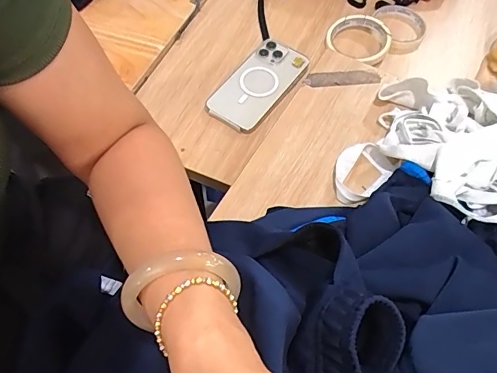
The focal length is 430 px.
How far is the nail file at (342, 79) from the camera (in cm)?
57.2
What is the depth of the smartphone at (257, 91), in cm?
60.5
